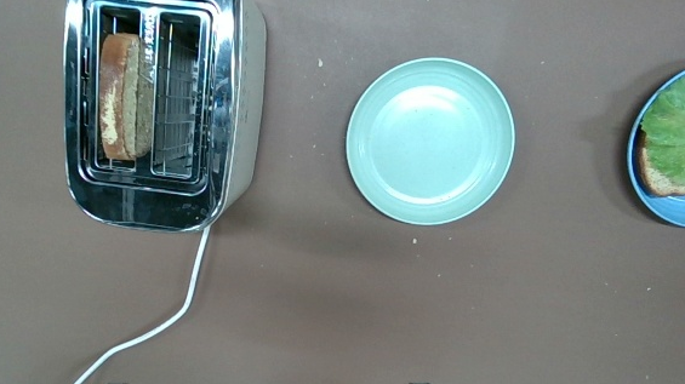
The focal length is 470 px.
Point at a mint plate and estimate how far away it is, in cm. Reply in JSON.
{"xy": [431, 138], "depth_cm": 57.4}
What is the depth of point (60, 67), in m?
0.585
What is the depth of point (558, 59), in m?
0.553
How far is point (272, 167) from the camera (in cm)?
59.9
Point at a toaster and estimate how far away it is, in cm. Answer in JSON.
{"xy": [227, 66], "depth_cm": 39.8}
